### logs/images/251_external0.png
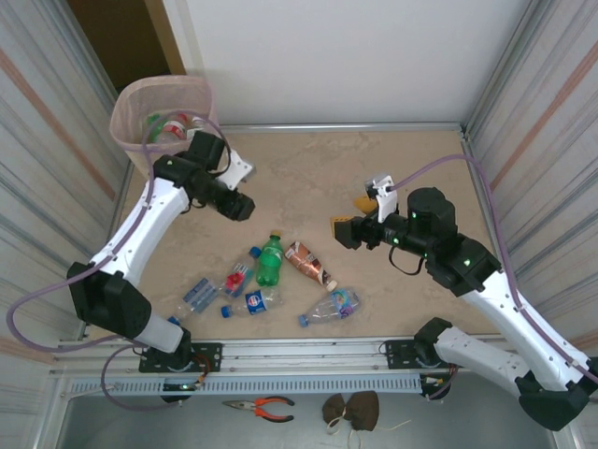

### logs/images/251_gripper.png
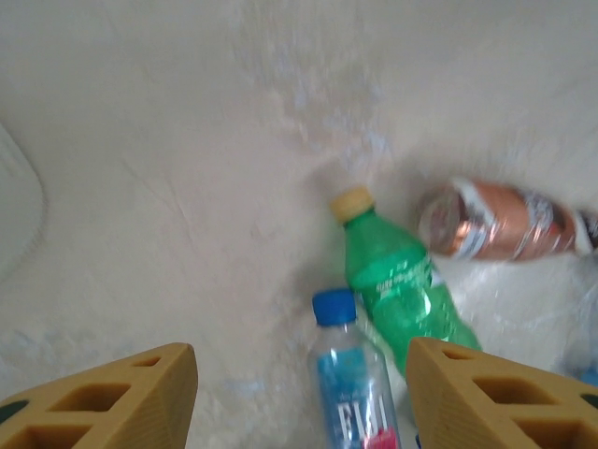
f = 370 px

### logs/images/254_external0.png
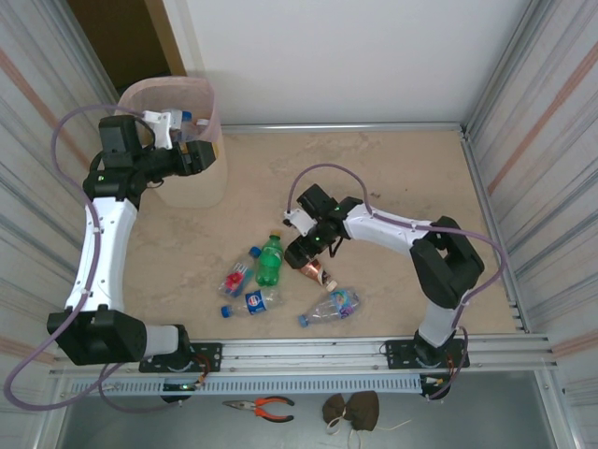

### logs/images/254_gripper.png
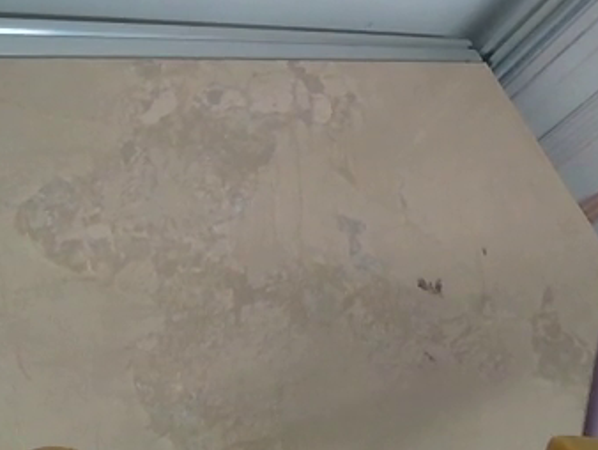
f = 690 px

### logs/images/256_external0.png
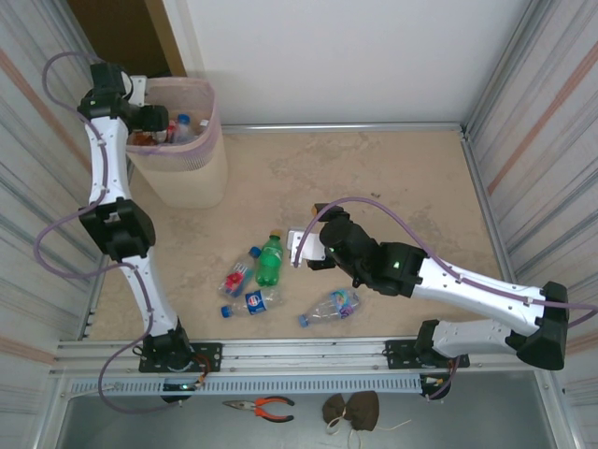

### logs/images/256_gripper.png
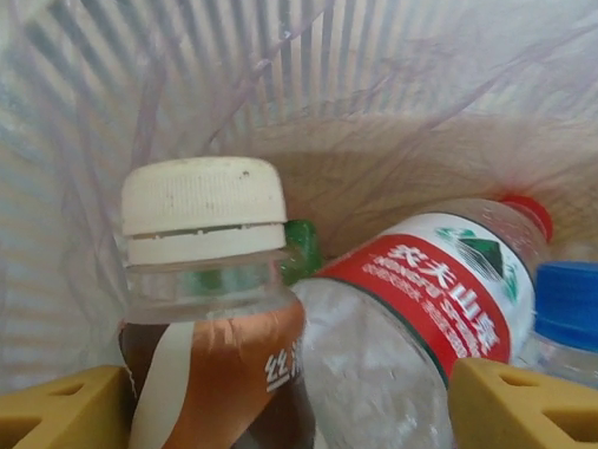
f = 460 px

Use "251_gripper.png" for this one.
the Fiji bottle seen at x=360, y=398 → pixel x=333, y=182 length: 16.0 cm
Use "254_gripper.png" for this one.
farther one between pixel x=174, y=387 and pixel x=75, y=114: pixel x=75, y=114
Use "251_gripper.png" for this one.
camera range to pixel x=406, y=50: 30.3 cm
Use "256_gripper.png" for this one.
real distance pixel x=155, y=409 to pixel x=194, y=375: 1.0 cm
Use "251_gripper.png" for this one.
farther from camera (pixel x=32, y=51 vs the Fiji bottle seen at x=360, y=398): pixel x=32, y=51
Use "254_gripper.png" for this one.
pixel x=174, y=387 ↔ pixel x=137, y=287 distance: 7.5 cm
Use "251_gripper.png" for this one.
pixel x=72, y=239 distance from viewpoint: 28.1 cm
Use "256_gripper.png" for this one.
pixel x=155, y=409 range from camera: 7.7 cm
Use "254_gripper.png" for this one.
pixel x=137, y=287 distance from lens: 48.5 cm
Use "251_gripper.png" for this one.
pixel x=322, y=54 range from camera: 29.8 cm
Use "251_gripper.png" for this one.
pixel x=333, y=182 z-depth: 29.7 cm
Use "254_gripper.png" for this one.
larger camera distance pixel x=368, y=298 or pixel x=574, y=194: pixel x=574, y=194
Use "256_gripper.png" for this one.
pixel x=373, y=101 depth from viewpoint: 16.3 cm
